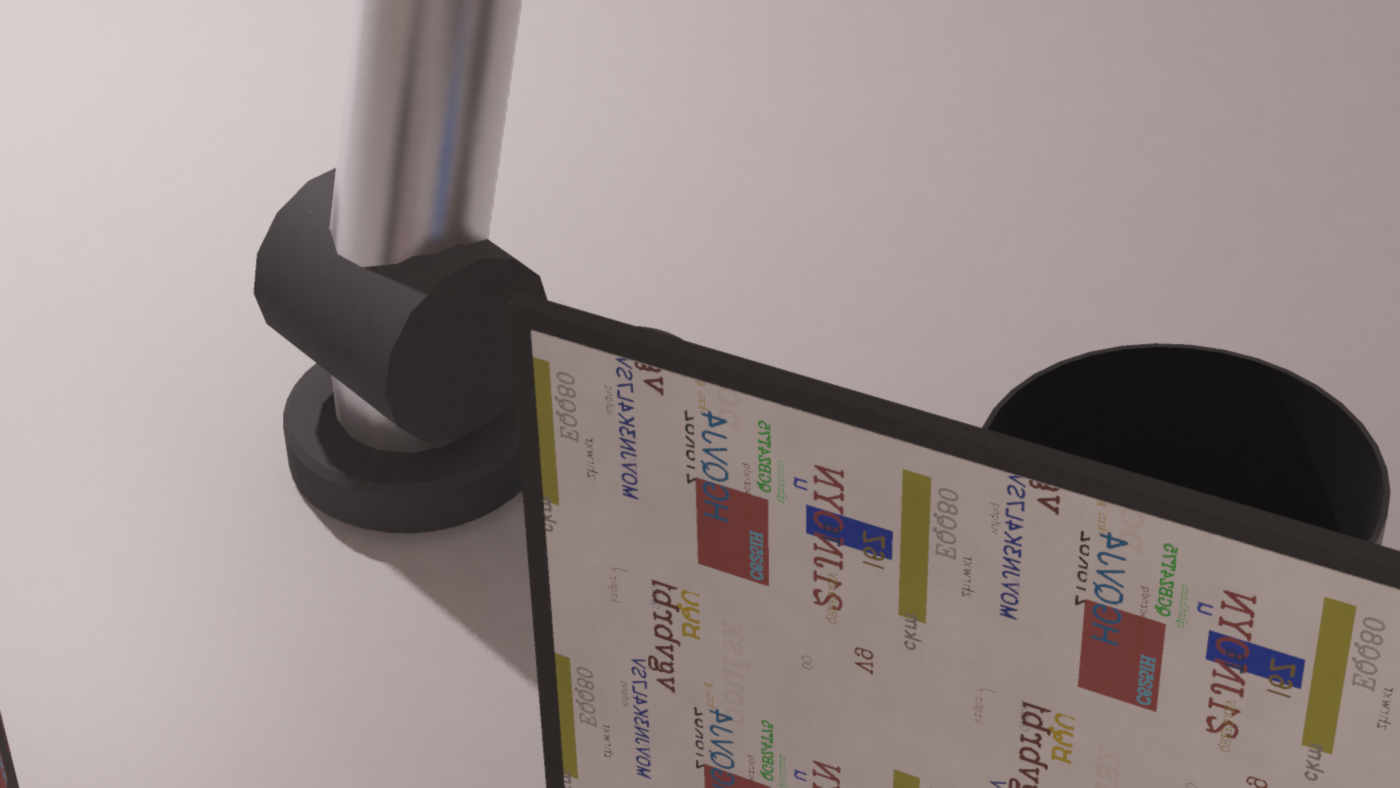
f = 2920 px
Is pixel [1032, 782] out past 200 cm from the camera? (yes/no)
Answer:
no
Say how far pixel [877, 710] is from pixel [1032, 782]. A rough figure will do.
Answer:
Best guess: 6 cm.
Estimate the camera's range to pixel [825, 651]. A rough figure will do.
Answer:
About 103 cm from the camera.
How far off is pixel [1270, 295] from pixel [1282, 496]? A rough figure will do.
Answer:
Just about 23 cm.
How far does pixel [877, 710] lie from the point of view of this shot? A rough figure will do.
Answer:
About 104 cm from the camera.
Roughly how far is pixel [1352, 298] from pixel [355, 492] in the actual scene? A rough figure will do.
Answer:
Estimated: 59 cm.
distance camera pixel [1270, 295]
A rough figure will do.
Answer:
Somewhere near 171 cm.
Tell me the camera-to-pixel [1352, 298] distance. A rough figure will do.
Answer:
I'd estimate 171 cm.
